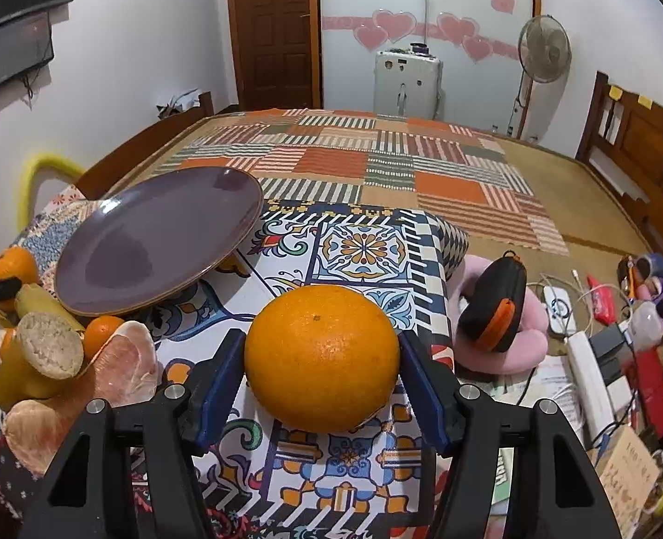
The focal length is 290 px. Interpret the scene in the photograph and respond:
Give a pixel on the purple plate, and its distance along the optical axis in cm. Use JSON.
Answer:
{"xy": [156, 254], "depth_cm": 18.8}

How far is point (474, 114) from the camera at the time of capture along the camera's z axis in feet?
5.314

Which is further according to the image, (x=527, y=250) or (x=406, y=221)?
(x=527, y=250)

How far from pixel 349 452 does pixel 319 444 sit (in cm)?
1.4

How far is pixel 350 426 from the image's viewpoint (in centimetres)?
9.4

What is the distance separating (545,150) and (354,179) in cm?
107.6

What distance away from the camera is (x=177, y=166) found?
76.1 centimetres

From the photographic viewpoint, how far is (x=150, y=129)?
0.805m

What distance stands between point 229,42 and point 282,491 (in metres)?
3.011

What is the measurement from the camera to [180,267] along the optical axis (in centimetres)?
17.5

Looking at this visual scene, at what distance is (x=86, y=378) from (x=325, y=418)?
11.0 cm

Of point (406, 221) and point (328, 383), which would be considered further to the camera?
point (406, 221)

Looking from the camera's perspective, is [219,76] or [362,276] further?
[219,76]

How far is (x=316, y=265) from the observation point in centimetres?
19.3

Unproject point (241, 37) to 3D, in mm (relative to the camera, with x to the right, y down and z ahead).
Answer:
(-796, -2127, 1897)

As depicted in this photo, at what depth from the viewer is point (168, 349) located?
0.468ft

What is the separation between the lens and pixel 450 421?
0.066m

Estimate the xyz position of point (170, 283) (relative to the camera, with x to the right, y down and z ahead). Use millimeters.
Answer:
(-100, 9, 158)
